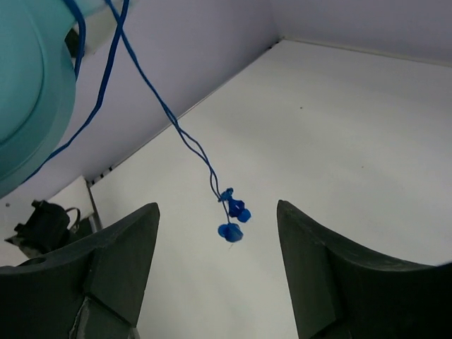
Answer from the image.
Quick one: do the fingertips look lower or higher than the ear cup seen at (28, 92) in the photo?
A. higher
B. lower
B. lower

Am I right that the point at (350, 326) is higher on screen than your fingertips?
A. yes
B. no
B. no

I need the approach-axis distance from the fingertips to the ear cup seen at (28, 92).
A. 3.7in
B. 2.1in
A. 3.7in

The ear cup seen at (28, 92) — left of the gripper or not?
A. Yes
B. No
A. Yes

